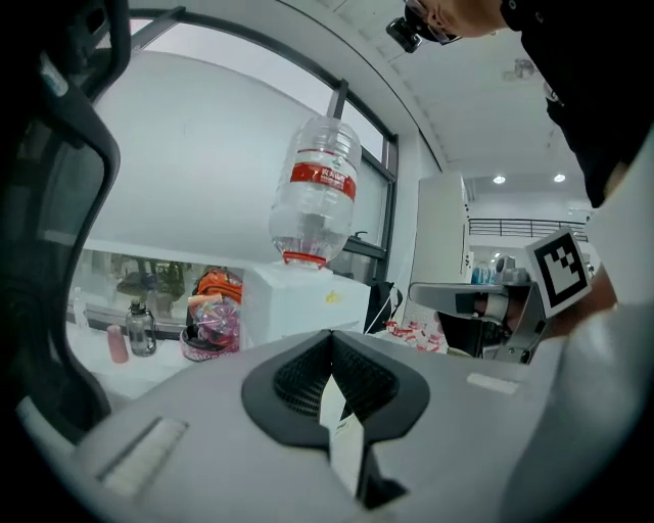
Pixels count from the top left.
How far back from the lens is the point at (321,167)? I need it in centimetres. Approximately 33.8 centimetres.
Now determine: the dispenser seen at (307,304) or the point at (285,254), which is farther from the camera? My answer is the point at (285,254).
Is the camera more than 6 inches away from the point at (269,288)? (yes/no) yes
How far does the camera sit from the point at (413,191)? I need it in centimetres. It's about 129.8 centimetres away.
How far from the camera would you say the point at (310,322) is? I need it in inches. It's roughly 11.3 inches from the lens.
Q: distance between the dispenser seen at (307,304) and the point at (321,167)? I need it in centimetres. Roughly 31.5 centimetres.
